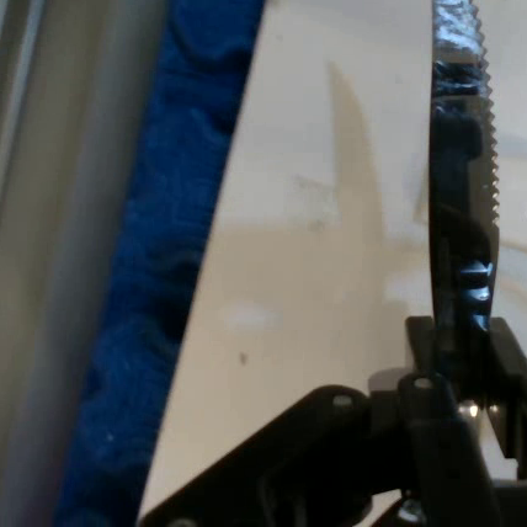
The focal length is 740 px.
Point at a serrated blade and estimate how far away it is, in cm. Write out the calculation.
Position in the image: (463, 182)
Endpoints: (429, 166), (495, 164)
Apparent size = sqrt((495 - 429)^2 + (166 - 164)^2) = 66 px
Actual size ≈ 1.5 cm
Depth = focal length * actual size / apparent size = 740 * 1.5 / 66 = 16.8 cm
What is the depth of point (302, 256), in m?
0.30
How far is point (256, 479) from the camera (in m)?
0.11
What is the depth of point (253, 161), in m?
0.30
